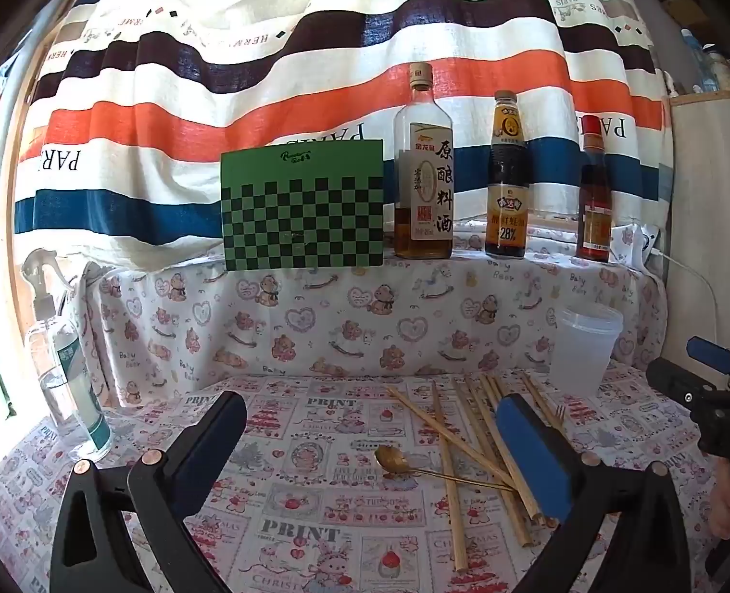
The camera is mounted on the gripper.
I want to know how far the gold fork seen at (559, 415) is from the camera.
~25.1 centimetres
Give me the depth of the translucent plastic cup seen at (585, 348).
~26.3 centimetres
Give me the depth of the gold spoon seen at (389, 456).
~20.5 centimetres
